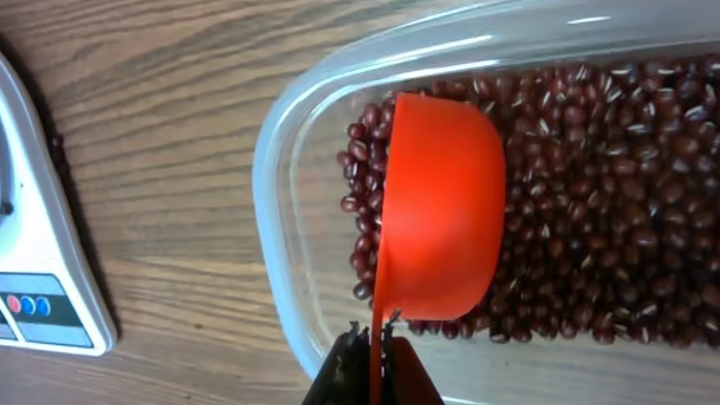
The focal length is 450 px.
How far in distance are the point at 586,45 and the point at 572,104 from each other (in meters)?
0.019

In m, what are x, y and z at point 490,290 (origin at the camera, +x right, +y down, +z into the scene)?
(0.046, 0.031, 0.156)

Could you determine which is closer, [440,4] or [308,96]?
[308,96]

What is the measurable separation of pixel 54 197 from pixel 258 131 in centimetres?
13.6

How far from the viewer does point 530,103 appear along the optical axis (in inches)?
5.58

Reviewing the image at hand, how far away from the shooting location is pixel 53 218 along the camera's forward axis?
0.259m

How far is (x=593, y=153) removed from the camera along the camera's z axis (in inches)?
5.60

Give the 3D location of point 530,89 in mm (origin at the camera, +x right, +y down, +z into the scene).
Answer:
(55, -36, 140)

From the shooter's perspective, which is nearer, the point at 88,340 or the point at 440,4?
the point at 440,4

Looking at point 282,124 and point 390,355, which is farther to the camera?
point 282,124

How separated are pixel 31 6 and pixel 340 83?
8.71 inches

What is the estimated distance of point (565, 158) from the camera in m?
0.145

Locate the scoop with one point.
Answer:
(444, 210)

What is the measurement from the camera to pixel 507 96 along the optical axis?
14.3 cm

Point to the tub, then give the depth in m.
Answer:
(267,175), 0.127 m

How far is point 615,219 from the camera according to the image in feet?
0.466

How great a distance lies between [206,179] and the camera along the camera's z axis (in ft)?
0.765

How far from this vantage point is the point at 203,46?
0.210m

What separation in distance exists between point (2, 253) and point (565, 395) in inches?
12.59
